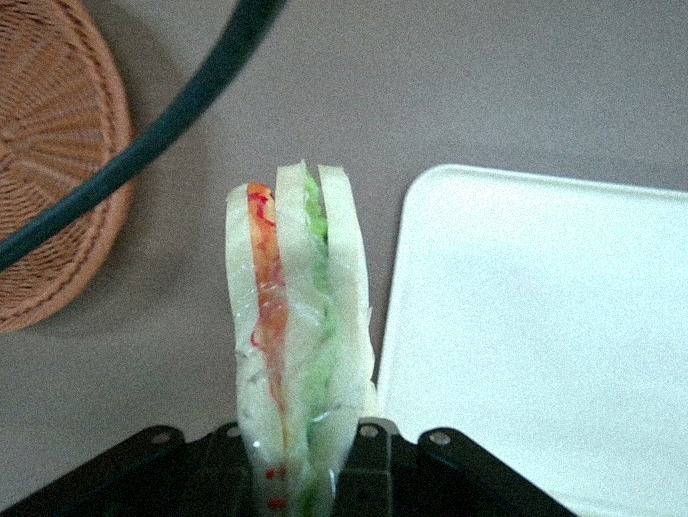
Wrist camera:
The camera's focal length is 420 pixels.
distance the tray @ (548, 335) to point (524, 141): 149 mm
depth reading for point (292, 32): 318 mm
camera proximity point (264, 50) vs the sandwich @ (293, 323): The sandwich @ (293, 323)
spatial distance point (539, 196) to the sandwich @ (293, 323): 259 mm
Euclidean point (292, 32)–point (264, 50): 26 mm
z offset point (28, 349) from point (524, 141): 76 mm
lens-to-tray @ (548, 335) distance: 322 mm
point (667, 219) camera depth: 302 mm
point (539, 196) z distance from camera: 310 mm
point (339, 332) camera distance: 120 mm
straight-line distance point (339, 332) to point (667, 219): 302 mm
